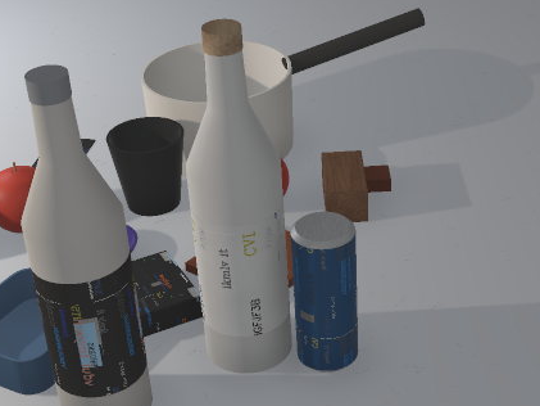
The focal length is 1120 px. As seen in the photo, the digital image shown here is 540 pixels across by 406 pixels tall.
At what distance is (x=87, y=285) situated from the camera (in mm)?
827

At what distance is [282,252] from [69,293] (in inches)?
7.29

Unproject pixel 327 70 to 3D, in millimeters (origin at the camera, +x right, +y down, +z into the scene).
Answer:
(76, -175, 1475)

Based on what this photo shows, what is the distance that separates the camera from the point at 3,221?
114.3 centimetres

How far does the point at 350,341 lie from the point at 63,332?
24.3 cm

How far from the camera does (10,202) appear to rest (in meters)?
1.132

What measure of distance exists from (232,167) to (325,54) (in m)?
0.460

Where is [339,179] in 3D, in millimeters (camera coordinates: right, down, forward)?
(72, -24, 1153)

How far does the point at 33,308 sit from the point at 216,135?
0.305 m

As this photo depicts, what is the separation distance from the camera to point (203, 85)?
4.465ft

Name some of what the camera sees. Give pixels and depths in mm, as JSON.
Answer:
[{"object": "block", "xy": [345, 185], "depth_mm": 1141}, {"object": "bottle", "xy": [237, 217], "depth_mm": 875}, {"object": "cup", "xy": [148, 170], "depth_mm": 1148}]

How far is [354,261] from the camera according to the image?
908 mm

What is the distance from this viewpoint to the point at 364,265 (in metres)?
1.086

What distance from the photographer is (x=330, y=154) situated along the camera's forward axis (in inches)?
47.18

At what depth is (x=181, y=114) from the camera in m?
1.210
